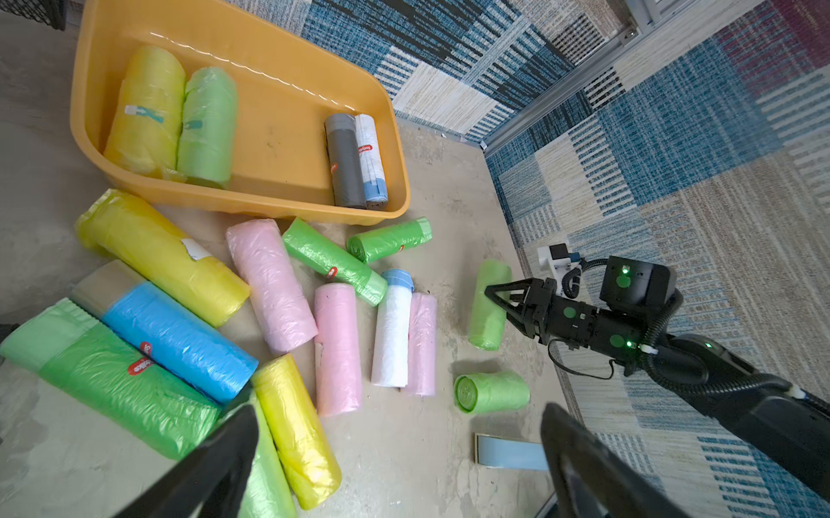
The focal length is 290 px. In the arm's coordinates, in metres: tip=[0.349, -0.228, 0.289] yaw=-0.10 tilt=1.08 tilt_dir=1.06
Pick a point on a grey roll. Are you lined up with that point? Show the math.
Grey roll: at (341, 137)
Spot straight below the gripper: (240, 413)
Gap right in the image: about 0.050 m
Gap up in the image: about 0.338 m
Image right, in the arm's axes = (cos(yaw), sin(yaw)) = (cos(-0.10), sin(-0.10)) = (0.995, -0.100)
Image up, in the arm's axes = (-sin(yaw), cos(yaw)) = (0.100, 0.995)
Move = gap right * image right + gap up * image up = 0.050 * (0.995, -0.100) + 0.338 * (0.100, 0.995) = (0.084, 0.331) m
Target = tip + move = (0.349, -0.228) + (0.084, 0.331) = (0.433, 0.103) m
Length of the move = sqrt(0.084^2 + 0.331^2) = 0.341 m
Lined up (within 0.02 m)? 0.341 >= 0.02, so no
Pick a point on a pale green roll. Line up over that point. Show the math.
Pale green roll: at (211, 101)
Spot straight below the gripper: (240, 413)
Gap right in the image: about -0.104 m
Gap up in the image: about 0.281 m
Image right, in the arm's axes = (cos(yaw), sin(yaw)) = (cos(-0.10), sin(-0.10)) = (0.995, -0.100)
Image up, in the arm's axes = (-sin(yaw), cos(yaw)) = (0.100, 0.995)
Move = gap right * image right + gap up * image up = -0.104 * (0.995, -0.100) + 0.281 * (0.100, 0.995) = (-0.075, 0.290) m
Target = tip + move = (0.349, -0.228) + (-0.075, 0.290) = (0.274, 0.062) m
Length of the move = sqrt((-0.075)^2 + 0.290^2) = 0.300 m
Already lined up (within 0.02 m)? 0.300 >= 0.02, so no
